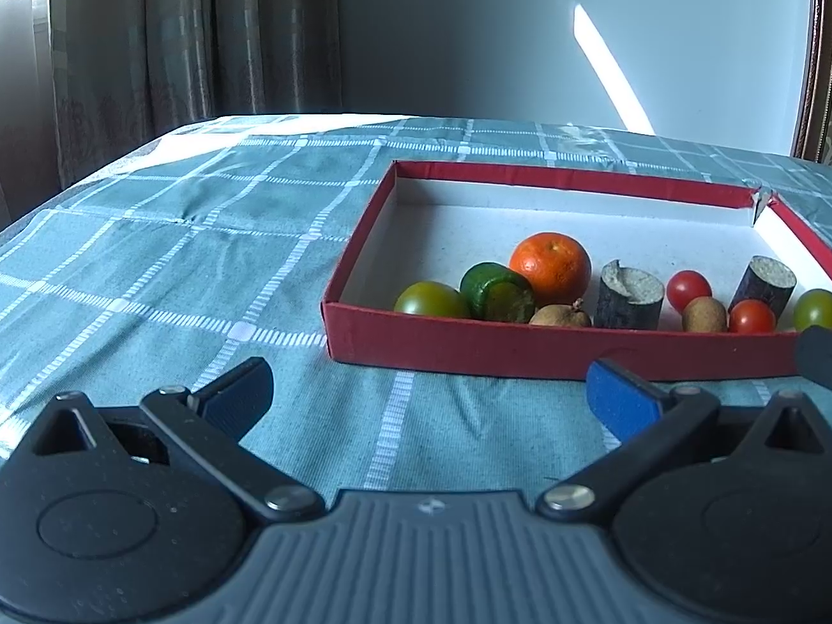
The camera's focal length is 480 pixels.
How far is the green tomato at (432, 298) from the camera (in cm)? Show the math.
True span ≈ 3.0 cm
Opposite edges: (399, 296), (465, 301)
Span in the image = √((465 − 399)² + (301 − 296)²) = 66 px
Depth = focal length × true span / span in the image = 480 × 3.0 / 66 = 21.8 cm
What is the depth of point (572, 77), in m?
1.090
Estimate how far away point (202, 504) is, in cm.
5.7
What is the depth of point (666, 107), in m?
1.017
